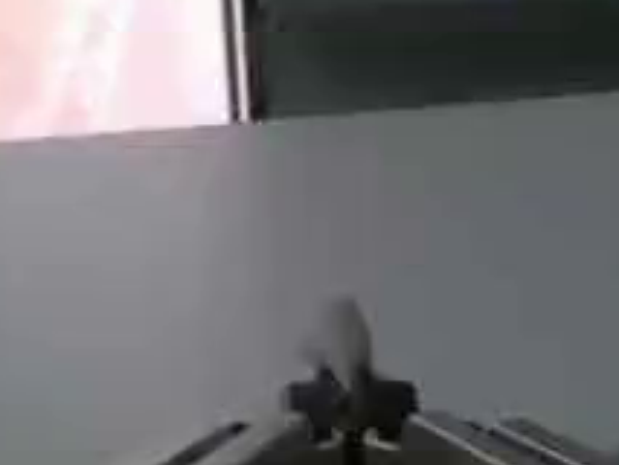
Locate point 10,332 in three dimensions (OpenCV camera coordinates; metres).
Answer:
(-0.122, 0.040, 0.392)

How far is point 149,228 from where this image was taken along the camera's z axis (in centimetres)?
46.2

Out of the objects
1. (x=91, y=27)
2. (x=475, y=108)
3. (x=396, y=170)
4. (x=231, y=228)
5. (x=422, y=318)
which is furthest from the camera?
(x=91, y=27)

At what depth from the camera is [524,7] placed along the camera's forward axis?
57.84 inches

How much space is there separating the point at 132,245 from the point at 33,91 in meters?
1.348

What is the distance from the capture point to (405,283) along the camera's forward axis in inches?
16.31

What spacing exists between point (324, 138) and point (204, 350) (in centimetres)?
20.1

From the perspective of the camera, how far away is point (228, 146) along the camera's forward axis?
1.766ft

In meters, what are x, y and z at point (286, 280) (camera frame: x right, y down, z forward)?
(-0.010, 0.020, 0.420)

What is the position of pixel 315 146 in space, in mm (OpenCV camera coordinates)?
(3, -48, 534)

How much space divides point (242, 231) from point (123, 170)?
98 millimetres

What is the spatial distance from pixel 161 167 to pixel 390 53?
1015 millimetres

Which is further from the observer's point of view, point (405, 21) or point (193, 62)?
point (193, 62)

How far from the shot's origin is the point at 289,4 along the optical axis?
1.073 meters

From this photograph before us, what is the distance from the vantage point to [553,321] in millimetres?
386

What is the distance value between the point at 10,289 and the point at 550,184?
26.6cm

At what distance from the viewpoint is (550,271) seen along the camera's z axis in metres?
0.418

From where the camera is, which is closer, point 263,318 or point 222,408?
point 222,408

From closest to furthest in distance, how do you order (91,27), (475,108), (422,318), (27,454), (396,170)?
(27,454) → (422,318) → (396,170) → (475,108) → (91,27)

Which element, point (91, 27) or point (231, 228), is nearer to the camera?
point (231, 228)

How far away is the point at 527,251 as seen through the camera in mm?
432

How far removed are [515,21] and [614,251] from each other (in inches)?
43.98

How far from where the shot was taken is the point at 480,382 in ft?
1.166
